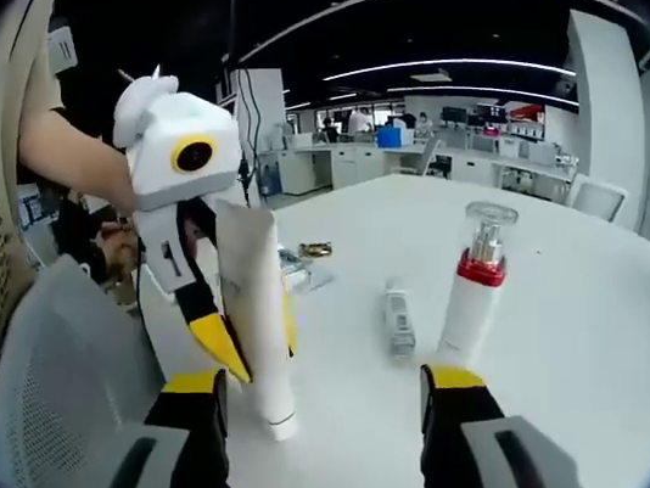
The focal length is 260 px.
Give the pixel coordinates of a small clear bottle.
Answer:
(398, 318)

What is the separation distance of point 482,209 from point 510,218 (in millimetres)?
23

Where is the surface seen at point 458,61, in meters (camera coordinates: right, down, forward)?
(2.480, -3.460, 3.409)

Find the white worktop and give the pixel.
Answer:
[582, 330]

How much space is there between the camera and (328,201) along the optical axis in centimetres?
83.4

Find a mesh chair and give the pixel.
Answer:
(52,391)

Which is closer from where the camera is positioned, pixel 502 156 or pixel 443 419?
pixel 443 419

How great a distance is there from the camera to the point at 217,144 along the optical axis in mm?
133

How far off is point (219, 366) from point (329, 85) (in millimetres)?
6098

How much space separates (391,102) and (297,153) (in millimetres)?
3108

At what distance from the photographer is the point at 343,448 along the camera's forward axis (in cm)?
16.0

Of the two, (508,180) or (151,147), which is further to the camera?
(508,180)

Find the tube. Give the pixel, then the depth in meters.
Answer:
[264, 318], 0.124 meters

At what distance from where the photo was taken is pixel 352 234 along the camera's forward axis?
563 mm

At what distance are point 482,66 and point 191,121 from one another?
5866 millimetres

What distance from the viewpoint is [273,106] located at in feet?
14.35

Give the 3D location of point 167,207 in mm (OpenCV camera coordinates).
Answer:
(-109, -27, 153)

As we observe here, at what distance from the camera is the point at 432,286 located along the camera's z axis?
0.36 metres

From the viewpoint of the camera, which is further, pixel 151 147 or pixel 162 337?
pixel 162 337

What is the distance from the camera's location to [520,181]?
346.4 cm

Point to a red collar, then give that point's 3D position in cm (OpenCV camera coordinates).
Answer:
(481, 270), at (11.0, 1.8, 15.7)

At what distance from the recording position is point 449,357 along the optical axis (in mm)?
194
